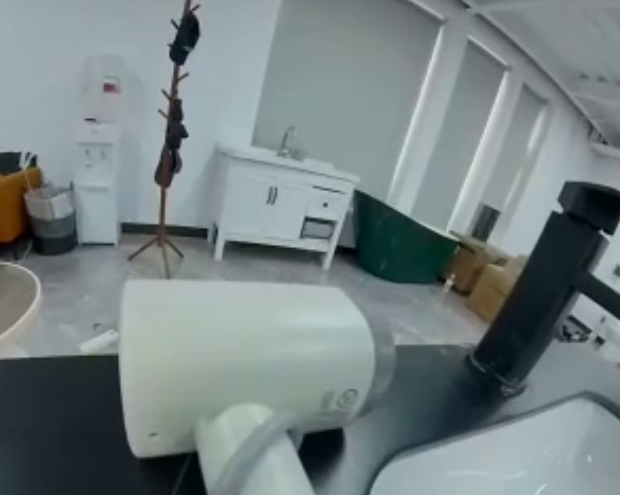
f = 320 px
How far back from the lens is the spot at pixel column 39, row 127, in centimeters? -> 185.1
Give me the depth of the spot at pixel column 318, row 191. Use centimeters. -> 243.5
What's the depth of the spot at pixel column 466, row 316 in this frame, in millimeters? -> 2615
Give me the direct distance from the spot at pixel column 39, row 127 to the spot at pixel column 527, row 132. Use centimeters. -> 485.3
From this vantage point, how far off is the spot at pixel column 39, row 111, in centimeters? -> 182.0
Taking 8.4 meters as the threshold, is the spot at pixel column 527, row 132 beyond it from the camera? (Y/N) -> N
